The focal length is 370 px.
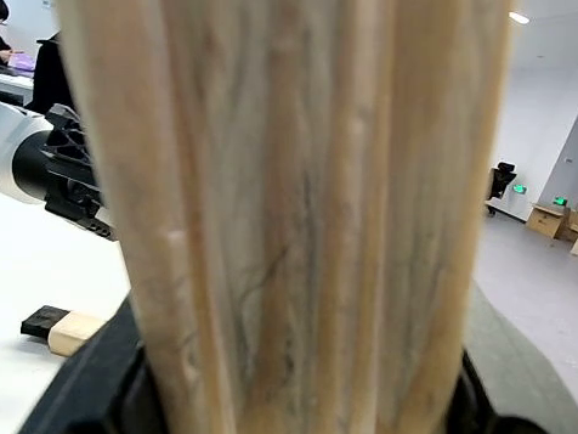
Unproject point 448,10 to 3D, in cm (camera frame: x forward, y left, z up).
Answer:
(4.3, -1.8, 2.3)

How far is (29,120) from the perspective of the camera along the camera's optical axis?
262mm

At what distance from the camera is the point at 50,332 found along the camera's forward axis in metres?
0.299

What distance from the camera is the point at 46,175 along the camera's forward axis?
0.249 meters

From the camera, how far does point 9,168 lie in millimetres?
255

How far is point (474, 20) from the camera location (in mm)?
43

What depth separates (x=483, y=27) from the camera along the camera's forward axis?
0.044m

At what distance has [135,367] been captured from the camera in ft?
0.183

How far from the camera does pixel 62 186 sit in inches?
9.59

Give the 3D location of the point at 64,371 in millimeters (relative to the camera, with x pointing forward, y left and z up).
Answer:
(57, 35, -24)

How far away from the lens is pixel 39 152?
25.2 cm
